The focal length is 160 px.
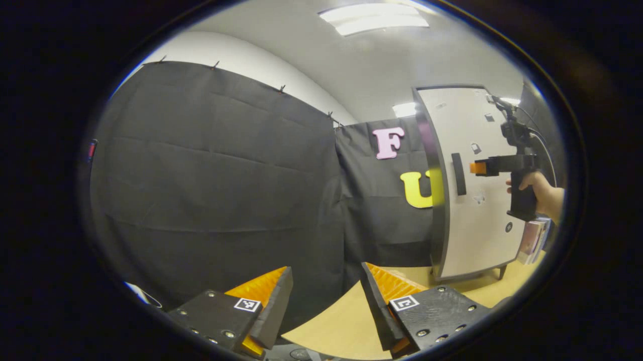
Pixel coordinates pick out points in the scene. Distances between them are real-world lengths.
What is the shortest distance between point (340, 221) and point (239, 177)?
80.5 cm

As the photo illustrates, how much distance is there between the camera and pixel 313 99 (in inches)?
79.83

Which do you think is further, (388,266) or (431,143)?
(388,266)

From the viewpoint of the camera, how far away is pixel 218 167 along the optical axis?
61.9 centimetres

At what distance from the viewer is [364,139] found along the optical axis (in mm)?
1403

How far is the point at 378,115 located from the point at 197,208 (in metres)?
3.759

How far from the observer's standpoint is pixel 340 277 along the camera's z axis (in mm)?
998

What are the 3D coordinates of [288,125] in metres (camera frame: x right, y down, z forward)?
(-0.219, -0.445, 1.026)

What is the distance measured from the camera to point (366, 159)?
1.315m

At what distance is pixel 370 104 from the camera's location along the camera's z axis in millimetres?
2817

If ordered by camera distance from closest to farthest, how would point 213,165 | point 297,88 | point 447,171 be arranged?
point 447,171, point 213,165, point 297,88

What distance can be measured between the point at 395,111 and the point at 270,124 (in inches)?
119.89

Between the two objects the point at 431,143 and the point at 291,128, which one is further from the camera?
the point at 291,128

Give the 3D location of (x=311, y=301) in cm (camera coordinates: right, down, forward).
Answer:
(-5.8, 89.2, 77.8)

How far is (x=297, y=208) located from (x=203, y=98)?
35.85 inches

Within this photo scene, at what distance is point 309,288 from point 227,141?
3.535 ft

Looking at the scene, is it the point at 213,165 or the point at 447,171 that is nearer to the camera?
the point at 447,171

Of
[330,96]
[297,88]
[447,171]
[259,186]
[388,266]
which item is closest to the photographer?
[447,171]

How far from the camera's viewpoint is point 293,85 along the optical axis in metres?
1.701

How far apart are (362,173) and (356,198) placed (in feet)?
0.770

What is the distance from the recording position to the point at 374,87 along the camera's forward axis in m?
2.290

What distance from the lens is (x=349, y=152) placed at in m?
1.381

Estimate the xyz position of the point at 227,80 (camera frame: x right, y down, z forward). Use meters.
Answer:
(-0.564, -0.699, 0.666)
